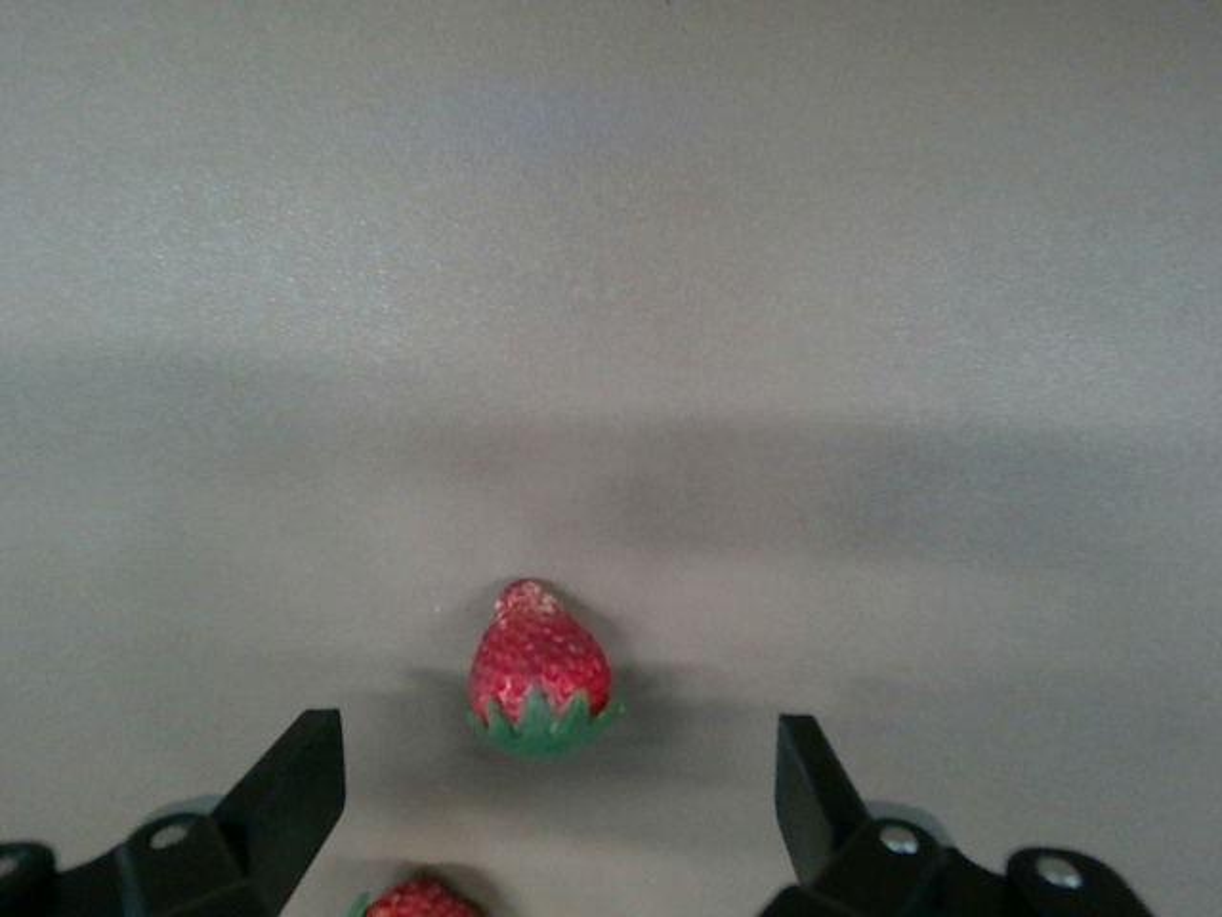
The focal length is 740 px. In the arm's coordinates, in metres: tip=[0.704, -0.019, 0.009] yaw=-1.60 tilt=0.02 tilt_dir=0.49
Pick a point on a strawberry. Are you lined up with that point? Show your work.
Strawberry: pixel (541, 673)
Where the gripper would land: (567, 730)
Error right in the image ~ -0.005 m
Error up in the image ~ 0.018 m
Image right, in the arm's axes = (cos(yaw), sin(yaw)) = (cos(-1.60), sin(-1.60)) = (-0.029, -1.000)
Image up, in the arm's axes = (-sin(yaw), cos(yaw)) = (1.000, -0.029)
Move = error right * image right + error up * image up = -0.005 * (-0.029, -1.000) + 0.018 * (1.000, -0.029) = (0.018, 0.004) m
Target = tip + move = (0.704, -0.019) + (0.018, 0.004) = (0.722, -0.015) m
Length of the move = sqrt(0.018**2 + 0.004**2) = 0.018 m
Lined up (within 0.02 m)? 0.018 < 0.02, so yes
